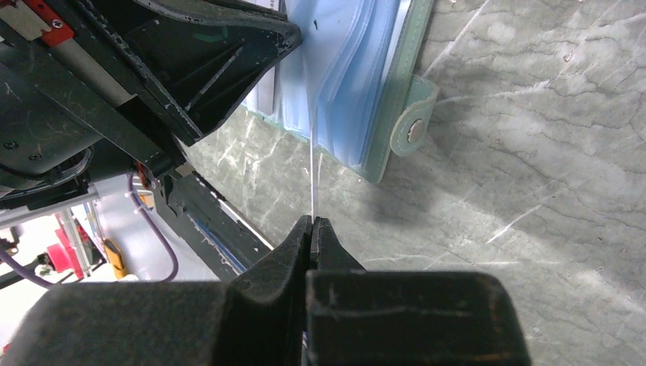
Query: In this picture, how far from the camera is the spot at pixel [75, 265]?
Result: Around 125.1 centimetres.
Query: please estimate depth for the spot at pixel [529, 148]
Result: The depth is 13.5 centimetres.
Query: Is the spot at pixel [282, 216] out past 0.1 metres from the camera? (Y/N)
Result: Y
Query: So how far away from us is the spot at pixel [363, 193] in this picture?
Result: Its depth is about 20.3 centimetres.
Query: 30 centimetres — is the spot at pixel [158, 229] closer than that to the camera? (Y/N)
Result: N
